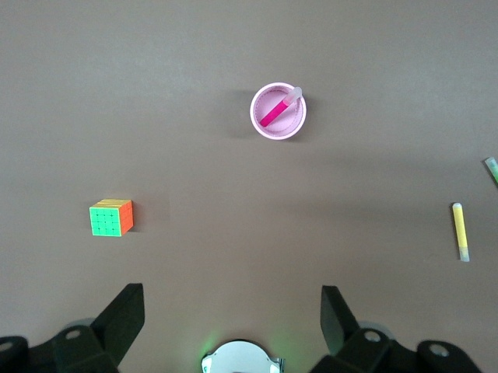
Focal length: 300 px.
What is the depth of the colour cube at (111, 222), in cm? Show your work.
Physical span ≈ 7.5 cm
Edge pixels: (111, 199), (111, 235)
Apparent span = 235 − 199 = 36 px
Distance from the camera = focal length × physical span / apparent span = 300 × 7.5 / 36 = 62.5 cm
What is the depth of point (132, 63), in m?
0.565
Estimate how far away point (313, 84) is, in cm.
55.9
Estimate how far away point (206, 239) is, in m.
0.650
